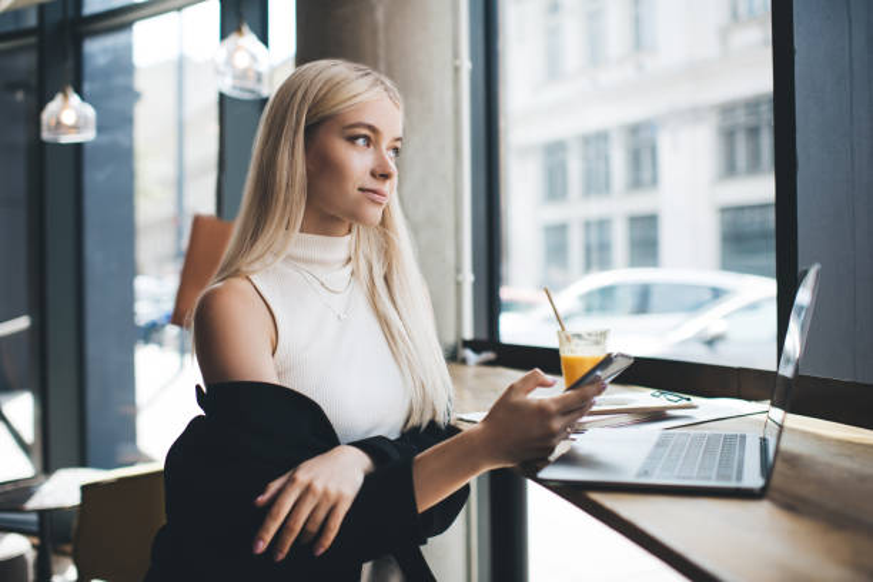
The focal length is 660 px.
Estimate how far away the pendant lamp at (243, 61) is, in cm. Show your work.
Opposite edges: (244, 23), (244, 100)
True span: about 28.4 cm
Span in the image = 100 - 23 = 77 px
Distance = focal length * true span / span in the image = 660 * 28.4 / 77 = 243.4 cm
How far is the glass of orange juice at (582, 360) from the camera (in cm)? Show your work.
Opposite edges: (567, 330), (567, 388)
True span: about 12.2 cm
Span in the image = 388 - 330 = 58 px
Distance = focal length * true span / span in the image = 660 * 12.2 / 58 = 138.8 cm
